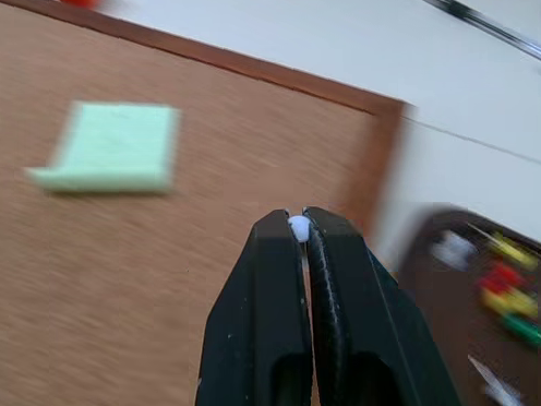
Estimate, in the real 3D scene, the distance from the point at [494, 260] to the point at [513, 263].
8mm.
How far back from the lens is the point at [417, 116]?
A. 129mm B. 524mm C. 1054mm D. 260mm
D. 260mm
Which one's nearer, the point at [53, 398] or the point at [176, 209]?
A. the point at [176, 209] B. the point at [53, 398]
B. the point at [53, 398]
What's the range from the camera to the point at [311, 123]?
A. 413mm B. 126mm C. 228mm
C. 228mm
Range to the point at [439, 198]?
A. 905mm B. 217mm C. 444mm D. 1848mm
B. 217mm
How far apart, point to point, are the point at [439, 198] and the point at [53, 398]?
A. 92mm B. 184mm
B. 184mm
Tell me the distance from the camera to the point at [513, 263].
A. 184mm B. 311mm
A. 184mm
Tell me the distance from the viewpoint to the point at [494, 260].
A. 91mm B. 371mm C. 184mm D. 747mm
C. 184mm
